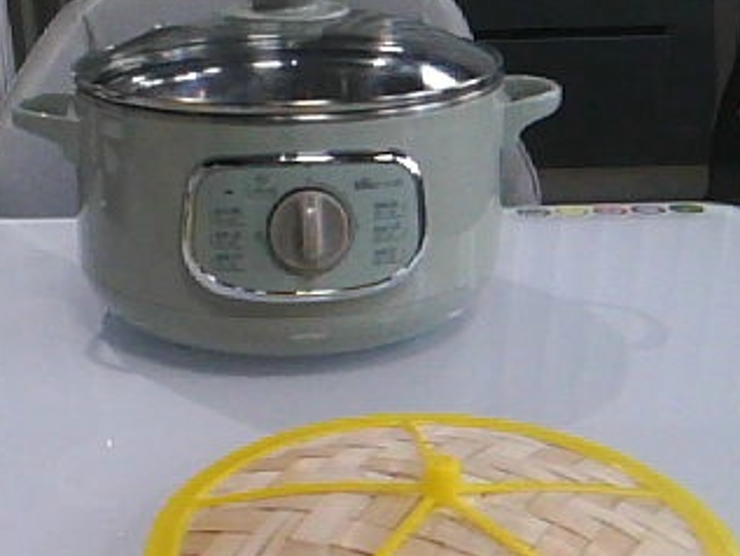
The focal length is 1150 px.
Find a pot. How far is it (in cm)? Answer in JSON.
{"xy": [285, 157], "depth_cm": 54.9}
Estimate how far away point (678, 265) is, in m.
0.759
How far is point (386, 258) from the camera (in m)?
0.574
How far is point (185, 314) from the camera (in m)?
0.597
